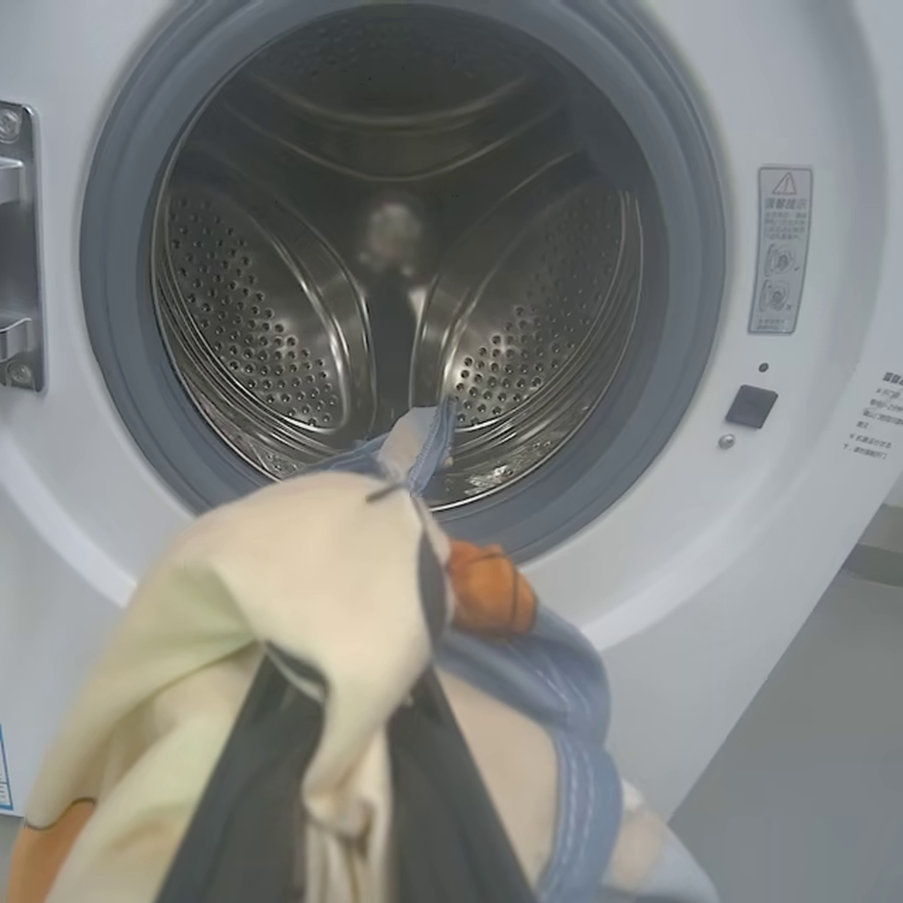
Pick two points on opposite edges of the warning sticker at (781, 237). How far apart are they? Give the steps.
Real size: about 8.2 cm
Opposite edges: (776, 332), (786, 167)
Size in the image = sqrt((786 - 776)^2 + (332 - 167)^2) = 165 px
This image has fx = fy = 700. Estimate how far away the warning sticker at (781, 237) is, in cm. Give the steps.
Distance = focal length * real size / size in the image = 700 * 8.2 / 165 = 34.8 cm
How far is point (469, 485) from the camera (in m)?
0.492
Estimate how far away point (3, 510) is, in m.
0.412
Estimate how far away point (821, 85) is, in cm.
30.8
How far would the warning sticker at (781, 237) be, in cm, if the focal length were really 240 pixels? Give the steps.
Distance = focal length * real size / size in the image = 240 * 8.2 / 165 = 11.9 cm
